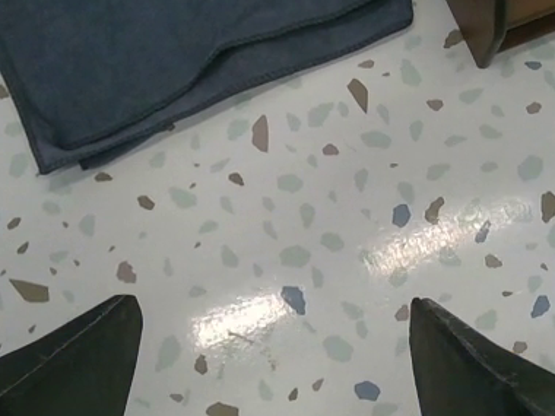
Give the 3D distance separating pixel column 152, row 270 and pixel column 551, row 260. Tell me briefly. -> Approximately 26.2 cm.
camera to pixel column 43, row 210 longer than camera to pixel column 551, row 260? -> yep
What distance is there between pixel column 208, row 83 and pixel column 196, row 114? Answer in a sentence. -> I get 2.5 cm.
